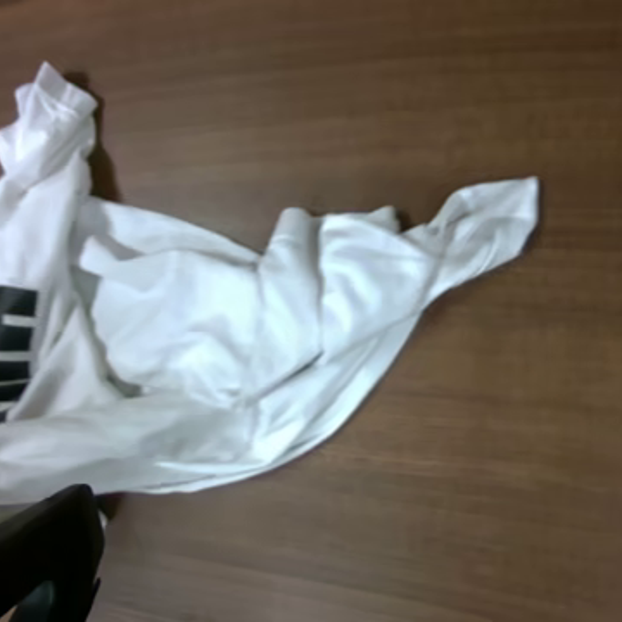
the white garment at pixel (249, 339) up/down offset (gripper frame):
10.8 centimeters down
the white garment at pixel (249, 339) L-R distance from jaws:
8.9 centimeters left
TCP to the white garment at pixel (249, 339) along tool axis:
27.1 centimeters
